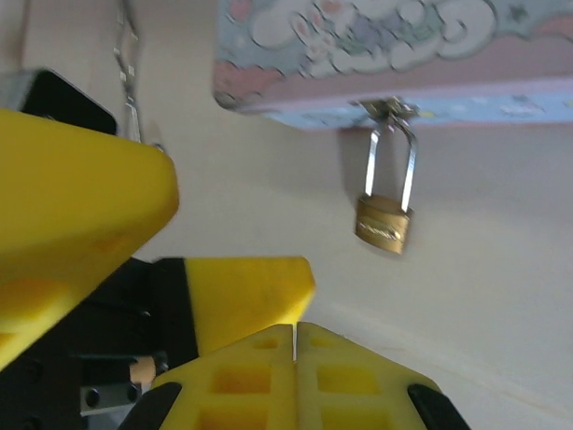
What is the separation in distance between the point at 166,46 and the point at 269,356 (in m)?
0.331

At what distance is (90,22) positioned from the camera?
1.348 feet

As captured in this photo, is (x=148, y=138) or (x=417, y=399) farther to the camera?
(x=148, y=138)

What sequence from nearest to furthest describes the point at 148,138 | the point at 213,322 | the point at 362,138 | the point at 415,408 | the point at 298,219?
the point at 415,408
the point at 213,322
the point at 362,138
the point at 298,219
the point at 148,138

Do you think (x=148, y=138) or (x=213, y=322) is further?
(x=148, y=138)

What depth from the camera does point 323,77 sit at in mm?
152

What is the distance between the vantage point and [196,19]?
0.306m

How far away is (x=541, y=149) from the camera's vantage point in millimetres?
168

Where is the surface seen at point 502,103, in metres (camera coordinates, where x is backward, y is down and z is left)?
(-0.139, -0.043, -0.083)

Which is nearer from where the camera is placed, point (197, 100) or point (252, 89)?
point (252, 89)

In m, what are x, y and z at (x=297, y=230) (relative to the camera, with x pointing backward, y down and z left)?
(-0.248, 0.011, -0.007)

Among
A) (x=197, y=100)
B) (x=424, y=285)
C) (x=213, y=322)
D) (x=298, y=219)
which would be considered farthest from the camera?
(x=197, y=100)

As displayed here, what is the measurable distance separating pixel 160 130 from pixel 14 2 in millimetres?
419

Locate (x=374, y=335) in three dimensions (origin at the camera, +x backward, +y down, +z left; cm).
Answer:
(-21.6, 7.1, -5.2)

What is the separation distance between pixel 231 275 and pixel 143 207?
94mm

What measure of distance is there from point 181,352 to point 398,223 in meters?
0.119

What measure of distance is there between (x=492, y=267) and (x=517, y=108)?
7.8cm

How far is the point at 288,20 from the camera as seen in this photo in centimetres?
16.2

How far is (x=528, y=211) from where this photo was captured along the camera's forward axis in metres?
0.171

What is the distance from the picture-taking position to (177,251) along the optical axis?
32.1 cm

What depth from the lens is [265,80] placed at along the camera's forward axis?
0.169 meters

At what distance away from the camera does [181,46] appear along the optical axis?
1.042 feet

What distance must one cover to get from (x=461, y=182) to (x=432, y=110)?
5.0 centimetres
